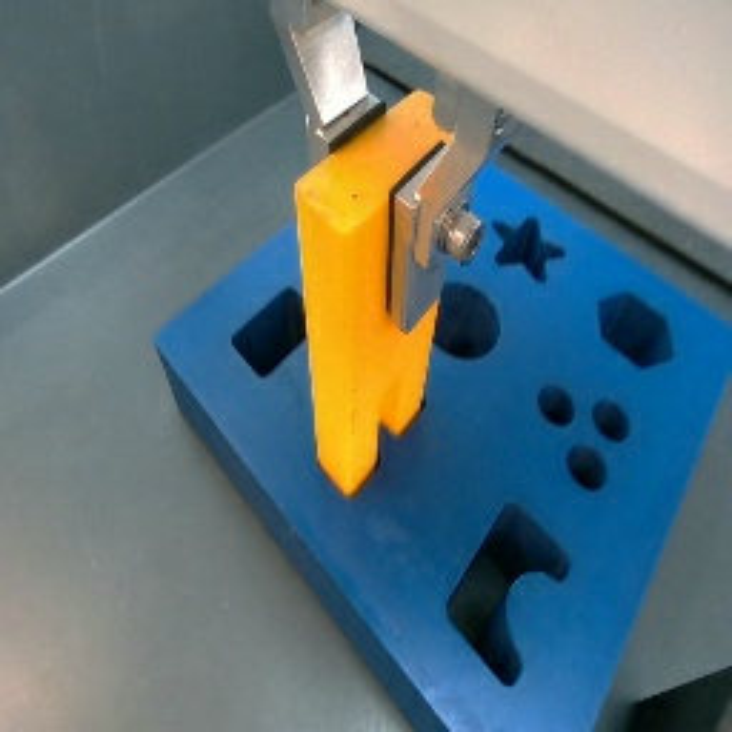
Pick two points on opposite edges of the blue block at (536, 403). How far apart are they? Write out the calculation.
Actual size ≈ 23.9 cm
Opposite edges: (306, 575), (682, 296)
Apparent size = √((682 − 306)² + (575 − 296)²) = 468 px
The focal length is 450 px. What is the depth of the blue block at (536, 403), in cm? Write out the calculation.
Depth = focal length × actual size / apparent size = 450 × 23.9 / 468 = 23.0 cm
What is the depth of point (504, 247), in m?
0.276
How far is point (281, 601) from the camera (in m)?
0.217
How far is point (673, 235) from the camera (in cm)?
34.6
